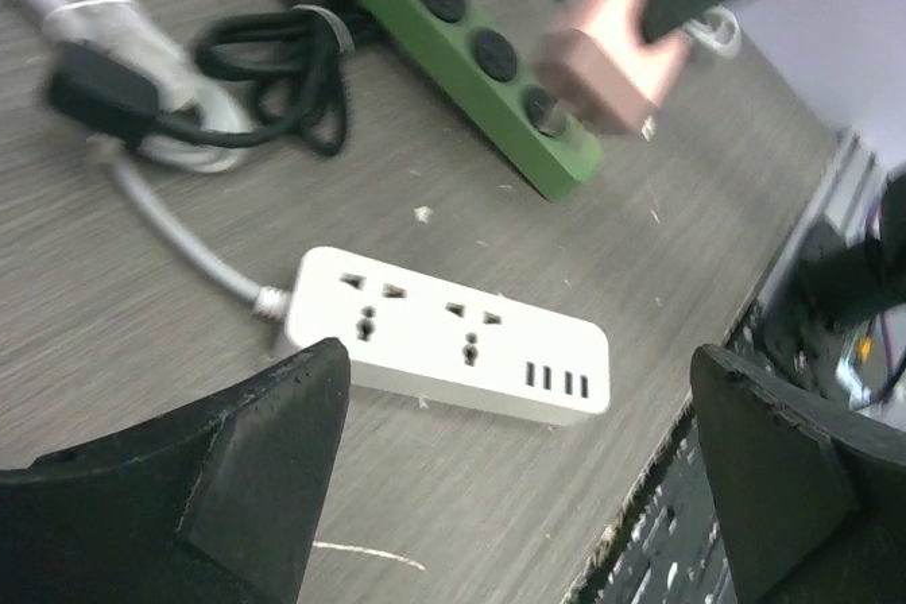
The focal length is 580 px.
> Compare the true physical dimensions of the white power strip and the black plug. Which is smaller?
the black plug
> Please state how far the white power strip at <450, 344> has to travel left/right, up/down and forward/back, in directions relative to the camera, to get to the black plug at <101, 92>.
left by 4.6 in / up by 3.7 in / back by 2.4 in
